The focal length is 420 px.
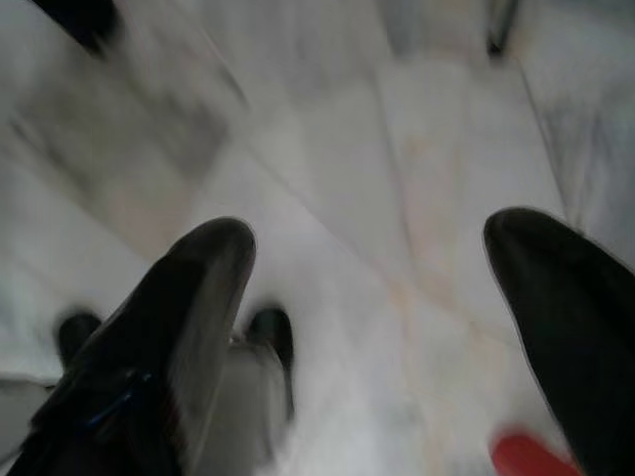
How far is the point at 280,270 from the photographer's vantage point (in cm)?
61.8

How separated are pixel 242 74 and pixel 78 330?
0.454 metres

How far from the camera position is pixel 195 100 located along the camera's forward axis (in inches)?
24.00

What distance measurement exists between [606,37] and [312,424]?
78.5 centimetres

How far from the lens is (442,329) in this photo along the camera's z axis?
624mm

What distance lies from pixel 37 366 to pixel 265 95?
1.748 feet

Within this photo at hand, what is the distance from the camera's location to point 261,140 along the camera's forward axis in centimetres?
61.2

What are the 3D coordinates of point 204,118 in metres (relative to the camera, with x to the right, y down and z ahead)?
(-0.168, -0.178, 0.610)

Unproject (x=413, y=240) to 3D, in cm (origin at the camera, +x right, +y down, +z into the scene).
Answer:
(14.5, 0.3, 62.0)

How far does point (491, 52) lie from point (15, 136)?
73.0cm

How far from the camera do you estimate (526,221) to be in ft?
0.295

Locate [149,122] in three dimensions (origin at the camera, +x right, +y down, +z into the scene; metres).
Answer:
(-0.251, -0.173, 0.612)

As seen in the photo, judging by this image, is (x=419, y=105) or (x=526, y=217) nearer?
(x=526, y=217)

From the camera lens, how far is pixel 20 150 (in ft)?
2.027

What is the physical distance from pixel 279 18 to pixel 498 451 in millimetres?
735

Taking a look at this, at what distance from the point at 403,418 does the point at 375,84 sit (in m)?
0.511

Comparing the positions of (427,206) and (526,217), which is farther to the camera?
(427,206)

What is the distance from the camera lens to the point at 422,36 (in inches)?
23.97

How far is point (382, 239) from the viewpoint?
0.619 m

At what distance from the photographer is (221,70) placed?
0.608 meters
